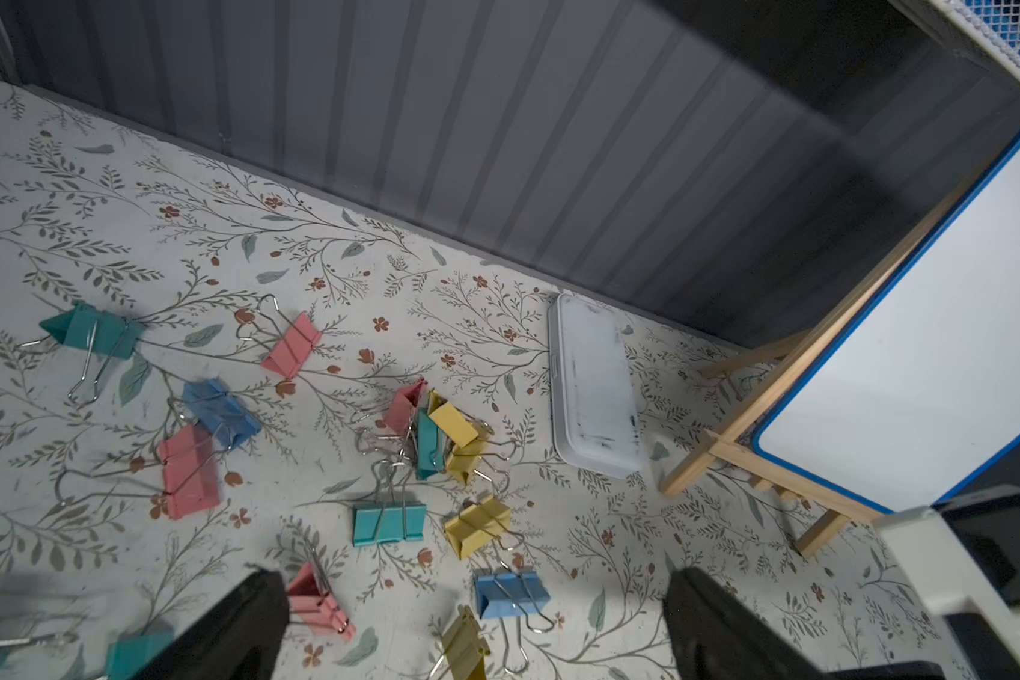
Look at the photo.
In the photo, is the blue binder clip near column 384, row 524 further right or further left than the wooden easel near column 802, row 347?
left
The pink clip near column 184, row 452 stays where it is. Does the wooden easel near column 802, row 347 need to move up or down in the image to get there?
down
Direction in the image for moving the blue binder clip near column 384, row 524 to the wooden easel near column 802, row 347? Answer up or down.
up
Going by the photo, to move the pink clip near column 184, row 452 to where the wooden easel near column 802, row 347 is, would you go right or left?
right
